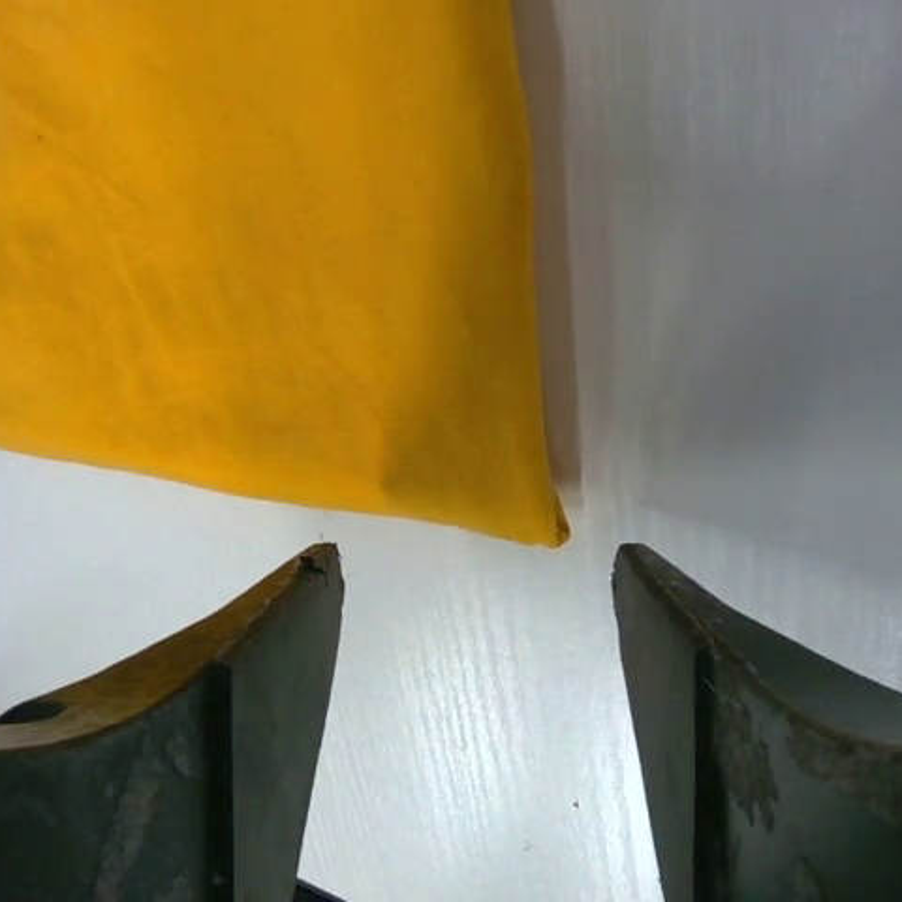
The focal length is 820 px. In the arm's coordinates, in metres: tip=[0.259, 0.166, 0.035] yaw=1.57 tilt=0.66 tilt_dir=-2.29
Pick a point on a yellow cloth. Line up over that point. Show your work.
Yellow cloth: pixel (177, 198)
Where the gripper would land: (536, 489)
Offset right in the image ≈ -0.085 m
Offset up in the image ≈ 0.054 m
Image right, in the arm's axes = (cos(yaw), sin(yaw)) = (cos(1.57), sin(1.57)) = (0.001, 1.000)
Image up, in the arm's axes = (-sin(yaw), cos(yaw)) = (-1.000, 0.001)
Move = offset right × image right + offset up × image up = -0.085 × (0.001, 1.000) + 0.054 × (-1.000, 0.001) = (-0.054, -0.085) m
Target = tip + move = (0.259, 0.166) + (-0.054, -0.085) = (0.205, 0.081) m
Length of the move = √((-0.054)² + (-0.085)²) = 0.101 m
Lined up to begin with (within 0.02 m)? 0.101 ≥ 0.02, so no
